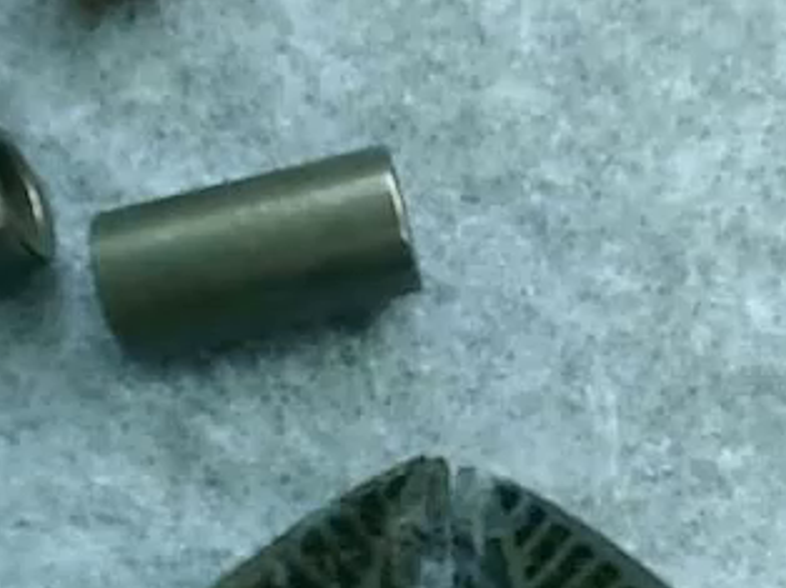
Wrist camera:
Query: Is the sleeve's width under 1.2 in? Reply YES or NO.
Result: YES
